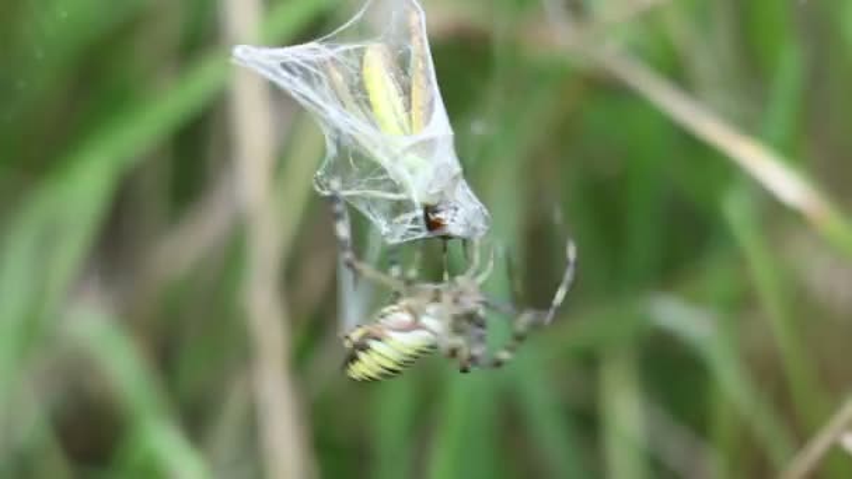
what depth is the spider at (433, 314) at
Tell me briefly. 254 mm from the camera.
